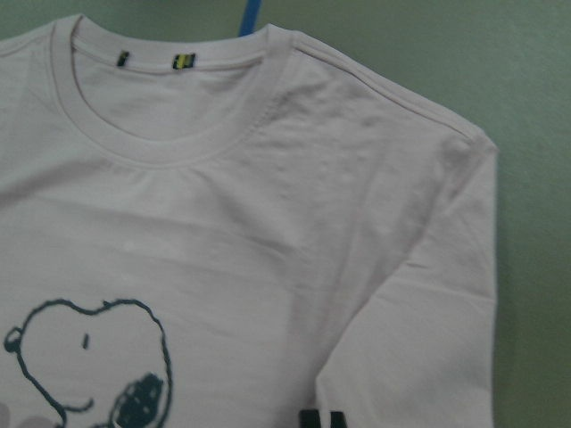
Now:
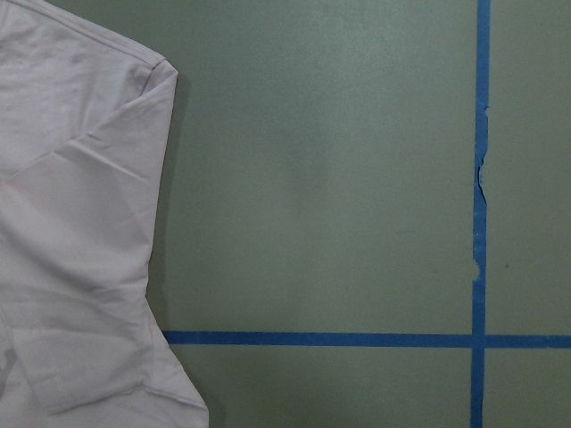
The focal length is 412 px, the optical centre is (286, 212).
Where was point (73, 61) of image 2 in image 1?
[364, 123]
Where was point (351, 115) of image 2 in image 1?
out of view
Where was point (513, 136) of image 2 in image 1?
out of view
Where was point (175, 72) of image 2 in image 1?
[496, 150]
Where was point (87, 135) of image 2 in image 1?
[370, 213]
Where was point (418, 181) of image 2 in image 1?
out of view
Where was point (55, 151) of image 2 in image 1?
[327, 227]
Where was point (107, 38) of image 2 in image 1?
[412, 102]
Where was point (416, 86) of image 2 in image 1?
out of view
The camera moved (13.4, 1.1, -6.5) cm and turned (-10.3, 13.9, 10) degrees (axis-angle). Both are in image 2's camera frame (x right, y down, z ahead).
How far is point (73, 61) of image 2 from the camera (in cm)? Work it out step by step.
Same point in image 1: (364, 123)
Lens distortion: small
Corrected for the turn = (364, 123) rotated by (10.3, -13.9, -10) degrees = (241, 39)
Parallax in x = 241 - 73 = 168 px
Pixels from centre = 241 - 286 = -45 px
Depth = (focal length × move right - pixels from centre × move ahead) / parallax = (412 × 13.4 - (-45) × (-6.5)) / 168 = (5520.8 - 292.5) / 168 = 5228.3 / 168 = 31.1 cm
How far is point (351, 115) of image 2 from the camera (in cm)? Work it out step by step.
Same point in image 1: out of view, so can't triangulate
Depth by eye ≈ 31.0 cm
